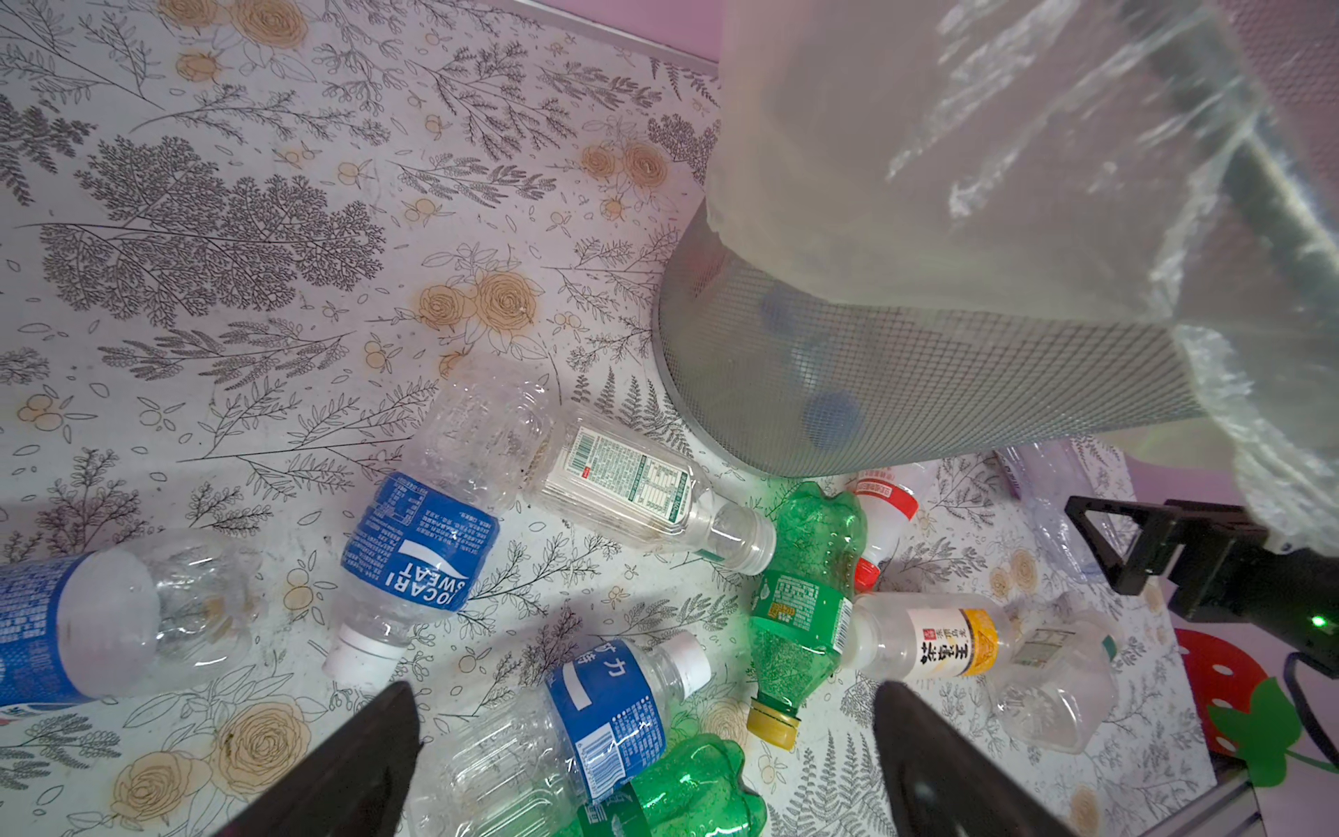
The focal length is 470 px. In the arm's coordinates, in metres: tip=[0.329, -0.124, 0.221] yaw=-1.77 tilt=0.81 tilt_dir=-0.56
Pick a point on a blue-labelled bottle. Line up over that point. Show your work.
Blue-labelled bottle: at (580, 725)
Where the gripper would land: (521, 626)
Offset right in the image ~ 0.024 m
Offset up in the image ~ -0.040 m
Image right, in the arm's axes = (cos(yaw), sin(yaw)) = (cos(-1.77), sin(-1.77)) = (-0.198, -0.980)
Image up, in the arm's axes = (-sin(yaw), cos(yaw)) = (0.980, -0.198)
Move = offset right * image right + offset up * image up = 0.024 * (-0.198, -0.980) + (-0.040) * (0.980, -0.198) = (-0.044, -0.016) m
Target = tip + move = (0.329, -0.124) + (-0.044, -0.016) = (0.285, -0.140) m
Length of the move = sqrt((-0.044)**2 + (-0.016)**2) = 0.047 m
Already lined up (within 0.02 m)? 0.047 >= 0.02, so no
